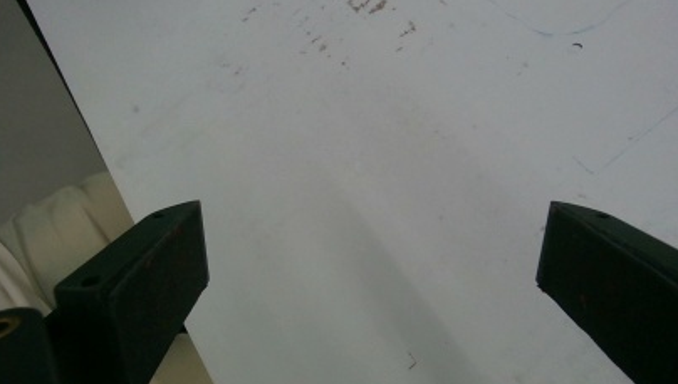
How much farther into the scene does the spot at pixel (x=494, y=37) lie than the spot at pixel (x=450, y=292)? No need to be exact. 5 centimetres
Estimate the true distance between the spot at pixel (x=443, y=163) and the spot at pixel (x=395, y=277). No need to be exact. 8 centimetres
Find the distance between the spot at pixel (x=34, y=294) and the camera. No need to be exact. 35 centimetres
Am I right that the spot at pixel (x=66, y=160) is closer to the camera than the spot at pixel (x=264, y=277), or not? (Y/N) N
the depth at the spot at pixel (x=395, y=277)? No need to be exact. 21 centimetres
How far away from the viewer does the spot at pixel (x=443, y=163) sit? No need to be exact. 23 centimetres
